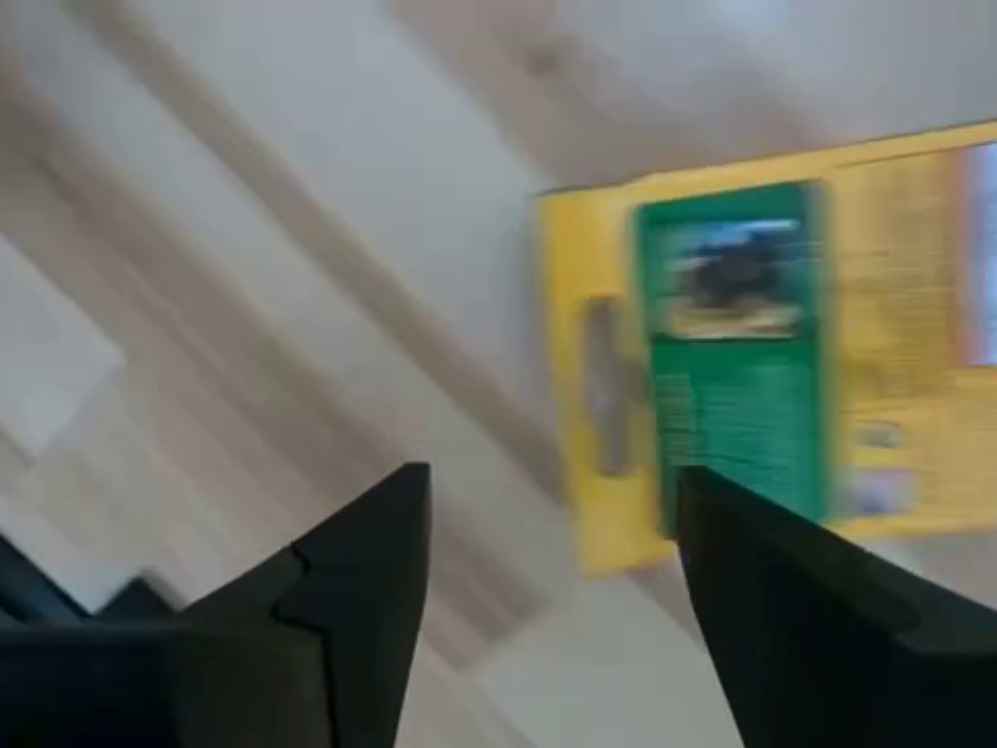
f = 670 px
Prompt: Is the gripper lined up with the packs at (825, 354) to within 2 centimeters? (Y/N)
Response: N.

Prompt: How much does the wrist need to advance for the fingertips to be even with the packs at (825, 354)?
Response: 0.013 meters.

